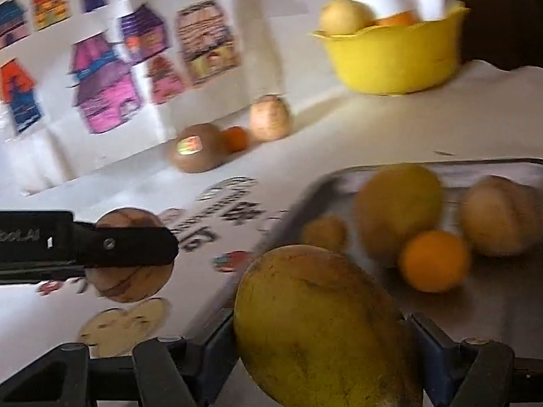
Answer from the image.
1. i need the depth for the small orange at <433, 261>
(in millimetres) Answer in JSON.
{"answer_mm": 219}
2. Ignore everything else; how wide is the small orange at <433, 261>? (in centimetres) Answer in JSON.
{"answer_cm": 4}
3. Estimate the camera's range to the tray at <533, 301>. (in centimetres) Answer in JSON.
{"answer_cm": 20}
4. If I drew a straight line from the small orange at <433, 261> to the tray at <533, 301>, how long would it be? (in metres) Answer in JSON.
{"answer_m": 0.06}
